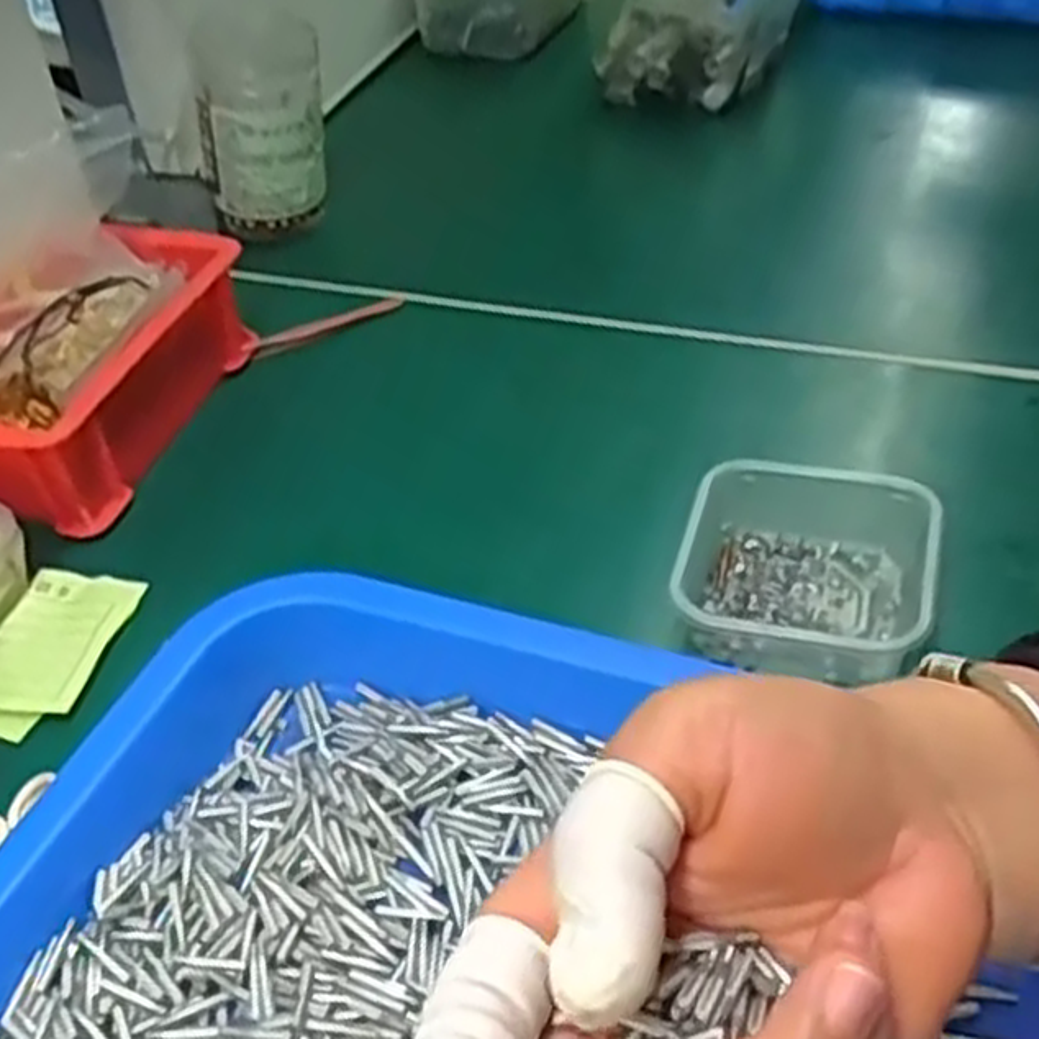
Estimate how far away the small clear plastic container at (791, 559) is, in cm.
39.8
